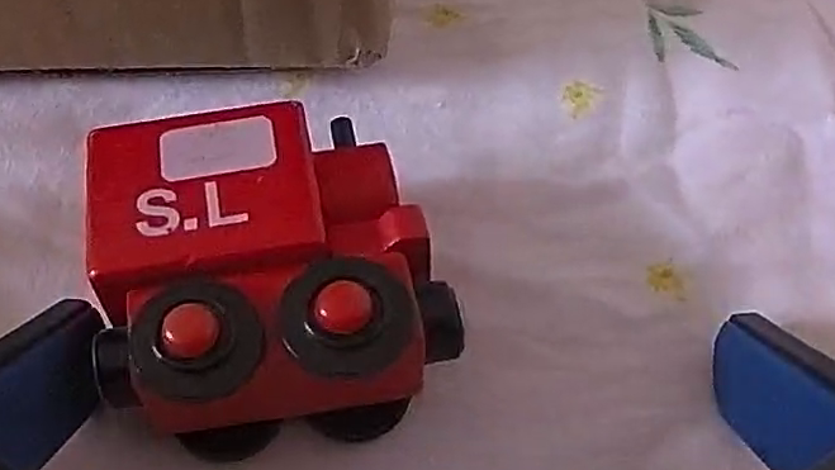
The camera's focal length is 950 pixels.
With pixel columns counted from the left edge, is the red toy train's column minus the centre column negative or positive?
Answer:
negative
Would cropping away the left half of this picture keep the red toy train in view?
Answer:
no
